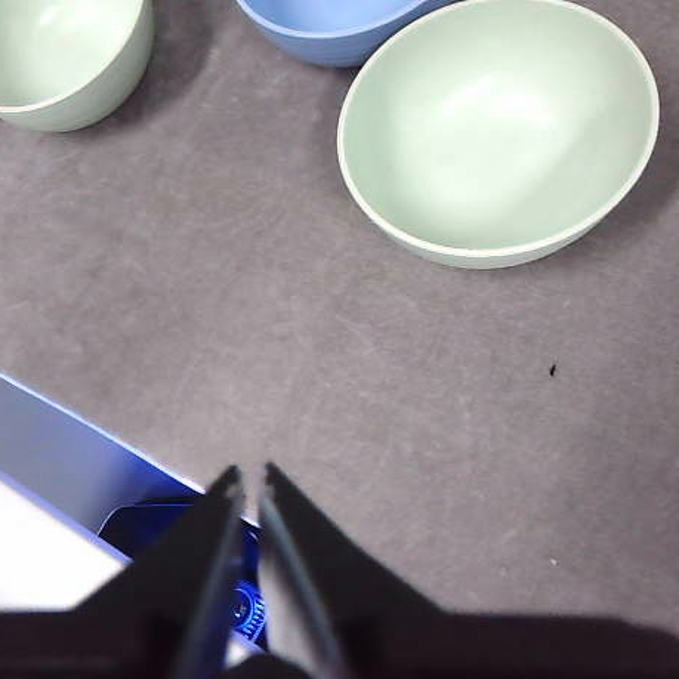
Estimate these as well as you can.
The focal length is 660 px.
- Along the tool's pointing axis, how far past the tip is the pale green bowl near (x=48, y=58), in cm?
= 38.6
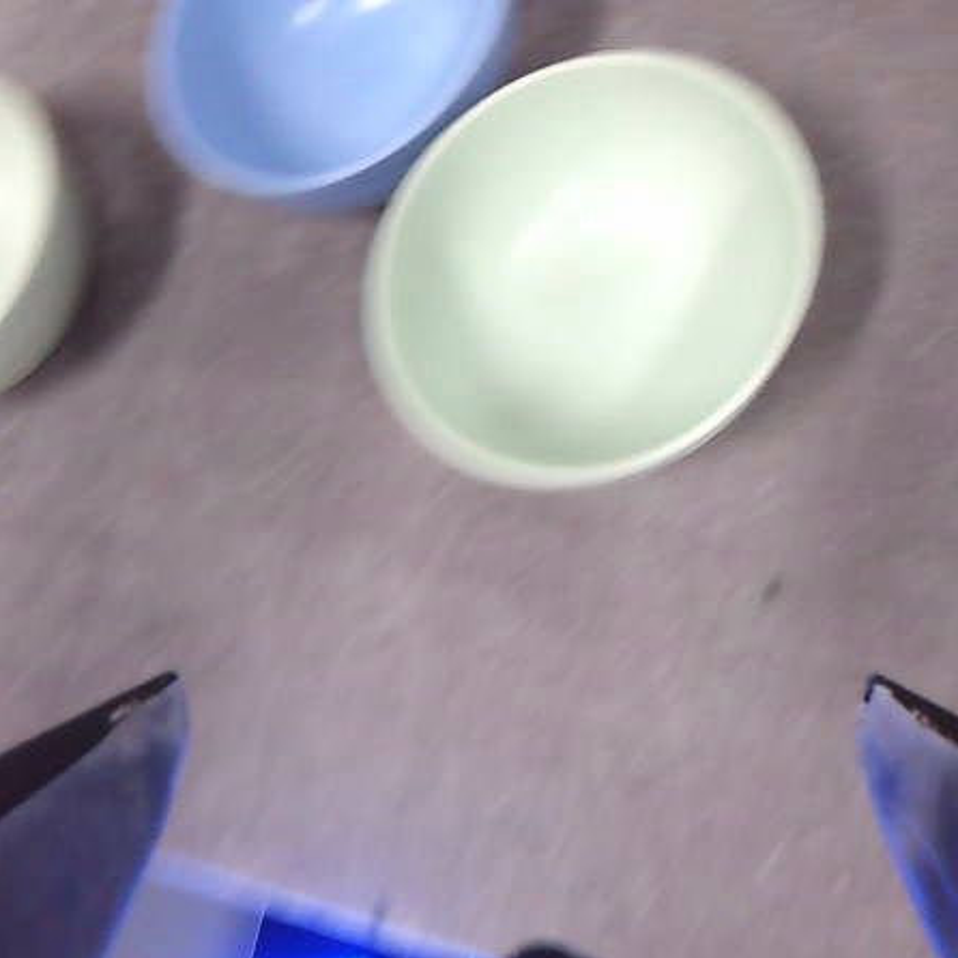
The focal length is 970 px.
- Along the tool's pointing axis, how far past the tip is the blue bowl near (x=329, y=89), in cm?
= 31.8
